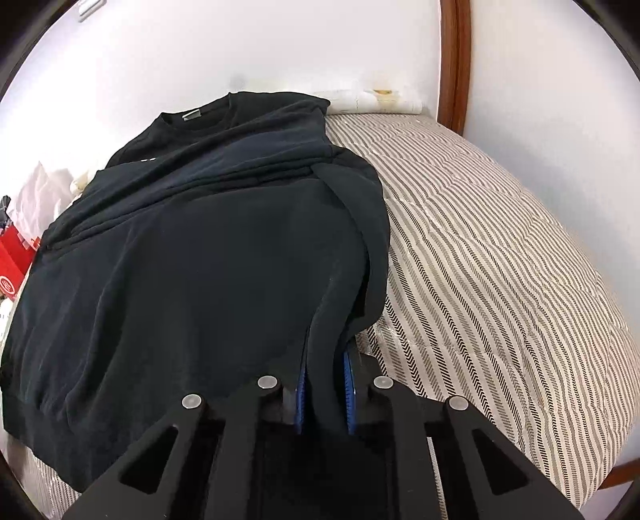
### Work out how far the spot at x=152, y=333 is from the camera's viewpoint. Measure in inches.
4.5

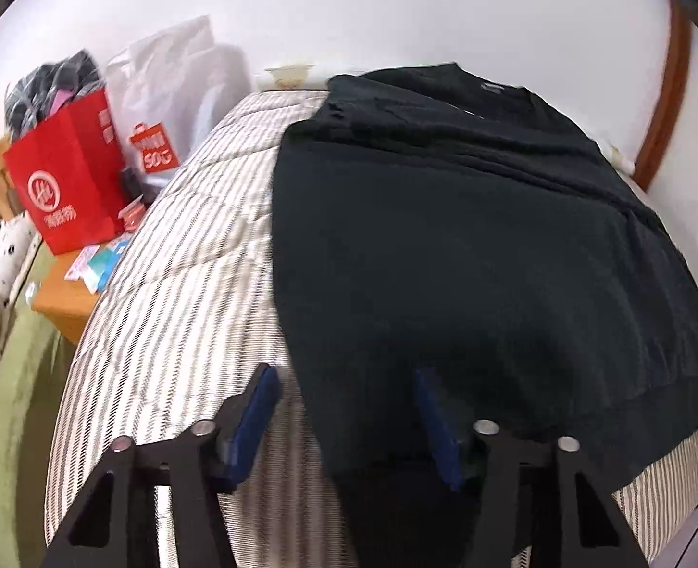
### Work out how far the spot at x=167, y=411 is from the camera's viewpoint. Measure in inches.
4.1

